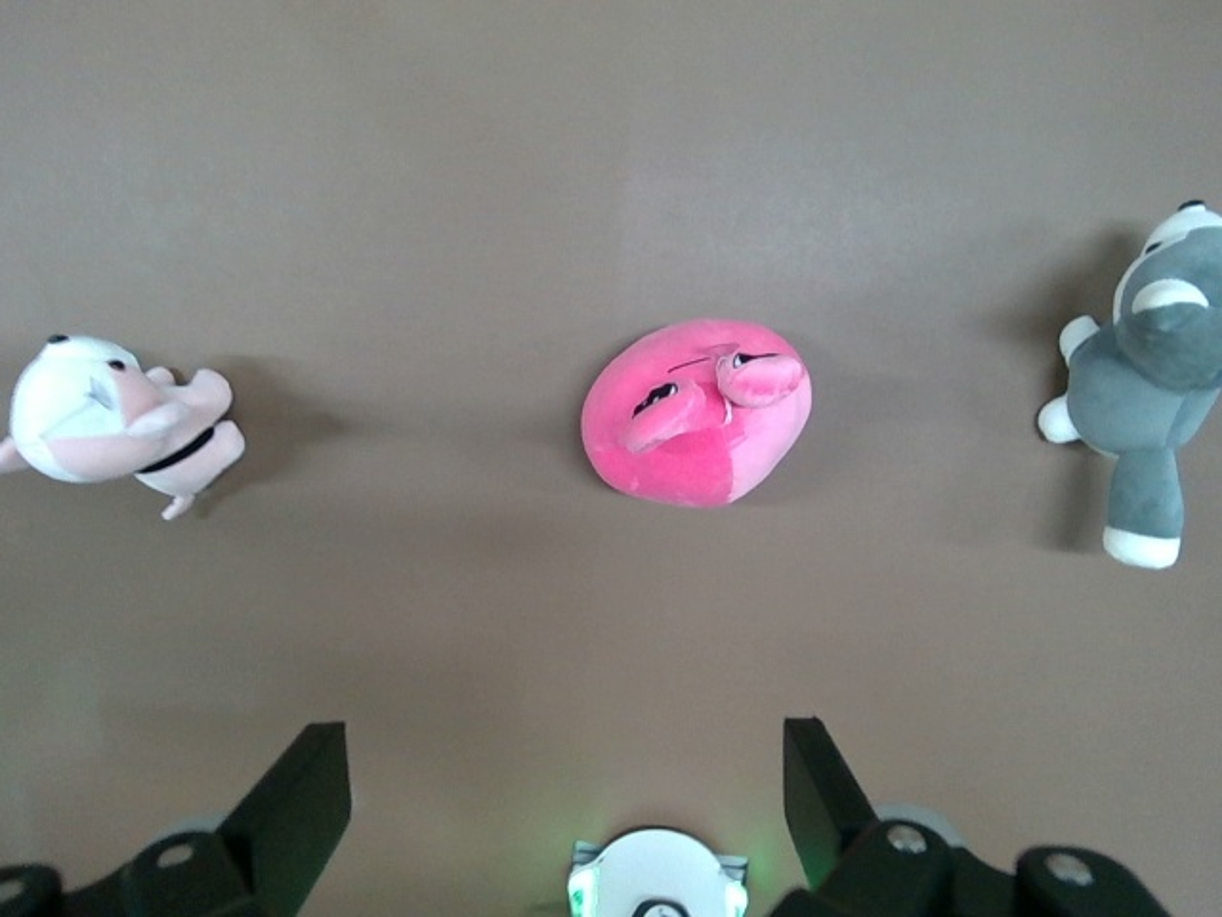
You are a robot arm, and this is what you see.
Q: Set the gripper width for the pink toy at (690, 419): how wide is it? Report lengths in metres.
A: 0.186
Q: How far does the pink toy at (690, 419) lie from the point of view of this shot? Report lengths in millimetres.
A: 499
